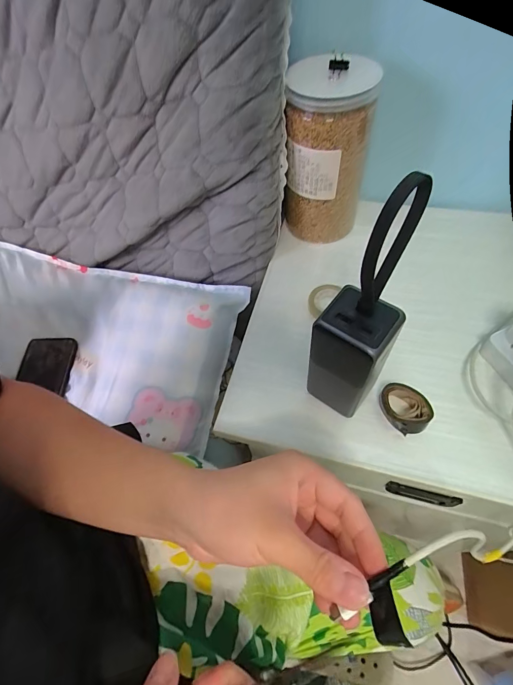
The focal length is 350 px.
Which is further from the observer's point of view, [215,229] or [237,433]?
[215,229]

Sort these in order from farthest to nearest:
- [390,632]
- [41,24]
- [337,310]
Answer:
[41,24]
[337,310]
[390,632]

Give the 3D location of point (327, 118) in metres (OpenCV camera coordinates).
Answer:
(0.072, -0.225, 0.350)

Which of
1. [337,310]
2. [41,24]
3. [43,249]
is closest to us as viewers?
[337,310]

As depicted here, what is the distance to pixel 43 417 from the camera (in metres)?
0.27

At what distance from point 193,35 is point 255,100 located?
0.234 ft

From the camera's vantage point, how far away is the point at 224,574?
320 mm

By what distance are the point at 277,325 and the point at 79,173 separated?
316 millimetres

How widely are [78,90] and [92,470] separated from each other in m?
0.38

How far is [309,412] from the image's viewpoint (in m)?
0.35

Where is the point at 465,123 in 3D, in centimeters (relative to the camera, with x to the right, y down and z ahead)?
(26.0, -27.2, 43.1)

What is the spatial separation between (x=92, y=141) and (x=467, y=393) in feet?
1.62

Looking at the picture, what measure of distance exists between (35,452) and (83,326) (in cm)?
26.6

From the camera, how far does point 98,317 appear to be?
18.67 inches

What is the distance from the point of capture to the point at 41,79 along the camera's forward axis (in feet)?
1.25

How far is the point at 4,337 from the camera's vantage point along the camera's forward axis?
499mm

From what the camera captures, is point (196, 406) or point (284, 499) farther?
point (196, 406)

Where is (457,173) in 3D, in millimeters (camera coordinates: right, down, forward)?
(277, -232, 478)

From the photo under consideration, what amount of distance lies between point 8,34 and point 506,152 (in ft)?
1.95

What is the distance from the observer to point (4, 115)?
0.43m

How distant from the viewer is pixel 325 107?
345mm

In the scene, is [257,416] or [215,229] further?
[215,229]

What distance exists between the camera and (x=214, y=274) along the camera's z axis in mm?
493
